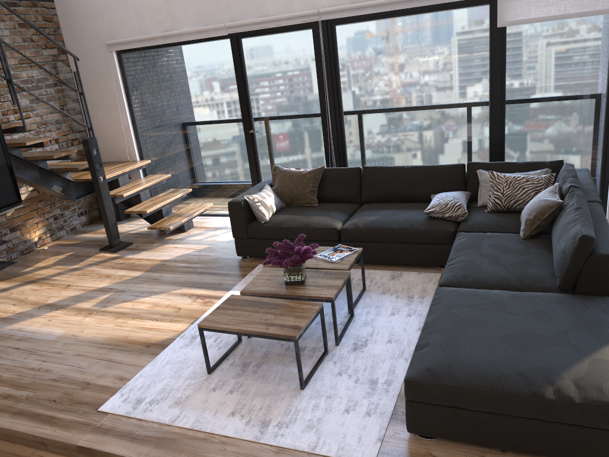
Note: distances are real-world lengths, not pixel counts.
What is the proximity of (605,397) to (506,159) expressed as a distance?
10.8 feet

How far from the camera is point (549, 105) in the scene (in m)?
4.74

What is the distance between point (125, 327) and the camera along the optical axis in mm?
3979

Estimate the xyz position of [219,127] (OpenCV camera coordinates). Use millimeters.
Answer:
(-982, -1260, 6066)

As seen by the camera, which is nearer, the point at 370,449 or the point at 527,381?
the point at 527,381

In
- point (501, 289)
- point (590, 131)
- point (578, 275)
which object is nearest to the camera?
point (578, 275)

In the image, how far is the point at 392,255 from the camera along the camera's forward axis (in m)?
4.40

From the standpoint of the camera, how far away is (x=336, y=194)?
515cm

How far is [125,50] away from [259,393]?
4.76 metres

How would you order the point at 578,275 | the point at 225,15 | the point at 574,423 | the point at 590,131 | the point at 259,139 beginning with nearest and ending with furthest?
the point at 574,423 < the point at 578,275 < the point at 590,131 < the point at 225,15 < the point at 259,139

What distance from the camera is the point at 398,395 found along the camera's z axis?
9.37 feet

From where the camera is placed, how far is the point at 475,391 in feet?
7.56

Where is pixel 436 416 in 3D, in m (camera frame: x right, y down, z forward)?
(0.61, 0.82, 2.42)

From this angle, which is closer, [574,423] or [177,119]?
[574,423]

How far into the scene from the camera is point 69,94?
526 centimetres

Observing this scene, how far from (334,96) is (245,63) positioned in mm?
1073

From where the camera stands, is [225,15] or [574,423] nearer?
[574,423]

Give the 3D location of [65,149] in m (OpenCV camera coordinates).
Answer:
(-2.91, -1.07, 6.43)

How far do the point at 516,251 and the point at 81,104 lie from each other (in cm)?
440

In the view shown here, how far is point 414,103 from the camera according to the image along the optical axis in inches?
204

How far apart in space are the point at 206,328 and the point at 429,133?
3194mm

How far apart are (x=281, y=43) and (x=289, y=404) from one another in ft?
12.8

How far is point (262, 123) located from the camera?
5865mm
